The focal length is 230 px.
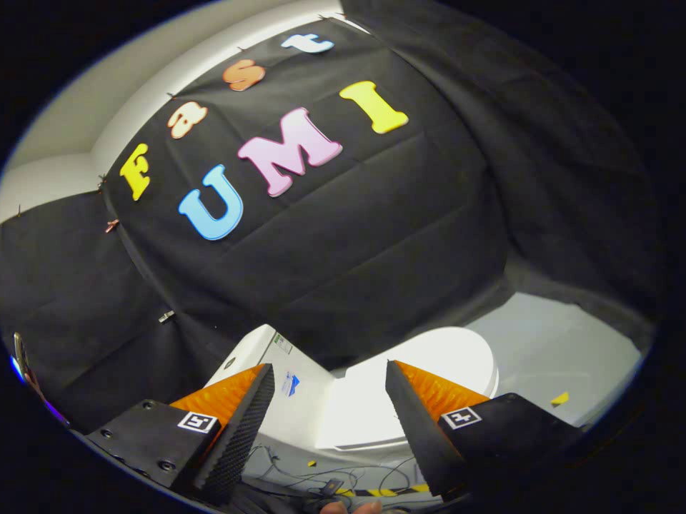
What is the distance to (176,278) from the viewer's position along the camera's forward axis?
1072mm

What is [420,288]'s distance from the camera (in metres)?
1.03

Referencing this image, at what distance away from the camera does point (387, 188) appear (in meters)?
0.89

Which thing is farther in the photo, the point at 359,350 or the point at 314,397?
the point at 359,350

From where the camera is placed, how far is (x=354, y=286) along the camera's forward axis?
1.02 meters

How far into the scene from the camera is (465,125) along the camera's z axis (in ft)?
2.52

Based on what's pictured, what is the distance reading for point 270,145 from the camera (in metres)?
0.87

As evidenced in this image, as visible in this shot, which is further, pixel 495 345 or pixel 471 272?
pixel 471 272

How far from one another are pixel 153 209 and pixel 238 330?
0.95m

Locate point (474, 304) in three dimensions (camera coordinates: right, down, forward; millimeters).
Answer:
(688, 274, 1057)

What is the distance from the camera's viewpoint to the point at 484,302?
103.6 cm

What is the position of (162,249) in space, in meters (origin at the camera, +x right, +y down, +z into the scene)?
(-1.008, -0.062, 1.030)

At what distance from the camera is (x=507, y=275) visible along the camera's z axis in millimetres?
1035

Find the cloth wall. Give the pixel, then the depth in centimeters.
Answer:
(366, 236), 95.1 centimeters

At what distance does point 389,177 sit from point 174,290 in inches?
52.38

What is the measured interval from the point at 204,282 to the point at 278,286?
411 mm

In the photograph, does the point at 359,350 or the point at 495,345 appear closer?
the point at 495,345

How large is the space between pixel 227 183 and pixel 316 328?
2.946ft
